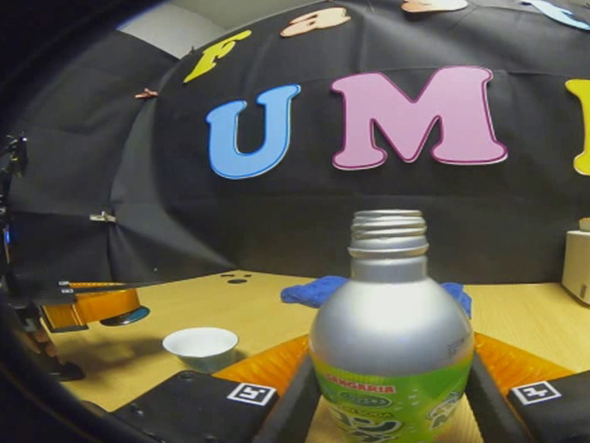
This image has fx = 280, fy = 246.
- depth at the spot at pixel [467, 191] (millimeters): 455
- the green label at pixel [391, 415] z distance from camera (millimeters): 75
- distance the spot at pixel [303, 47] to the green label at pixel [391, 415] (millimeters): 831
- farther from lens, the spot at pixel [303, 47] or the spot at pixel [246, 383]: spot at pixel [303, 47]
